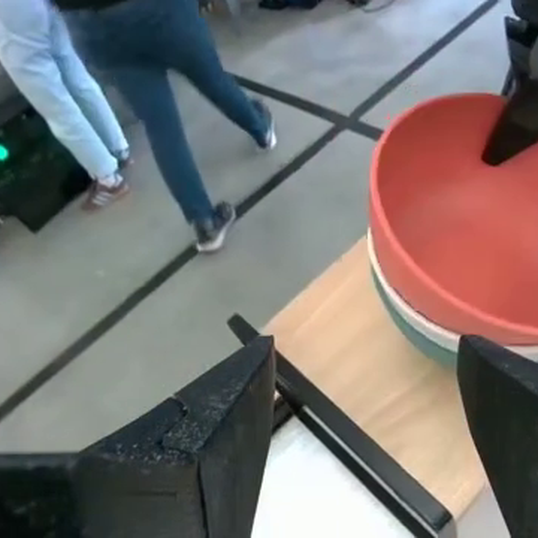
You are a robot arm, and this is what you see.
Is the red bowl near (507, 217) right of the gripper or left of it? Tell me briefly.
Should be right.
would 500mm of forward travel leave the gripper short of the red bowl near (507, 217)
no
